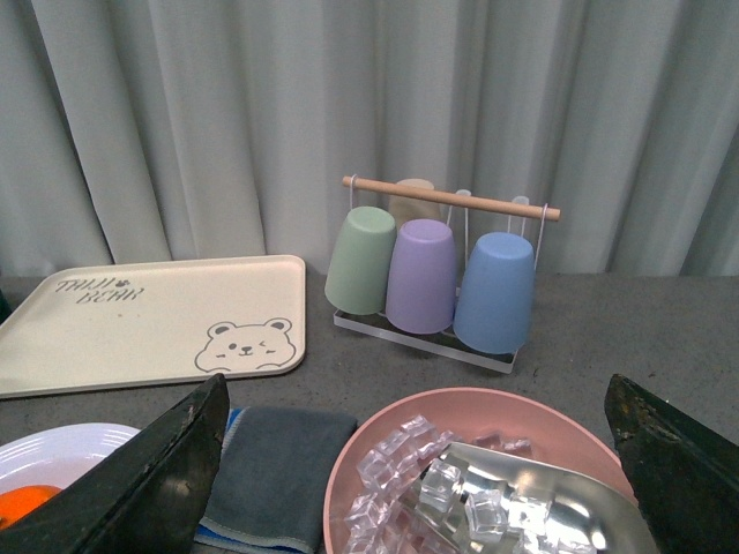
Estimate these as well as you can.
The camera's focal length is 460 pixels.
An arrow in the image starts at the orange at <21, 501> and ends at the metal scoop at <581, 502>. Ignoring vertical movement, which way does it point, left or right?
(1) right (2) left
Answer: 1
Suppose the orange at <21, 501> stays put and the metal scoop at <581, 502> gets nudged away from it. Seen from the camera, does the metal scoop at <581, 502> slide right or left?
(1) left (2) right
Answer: 2
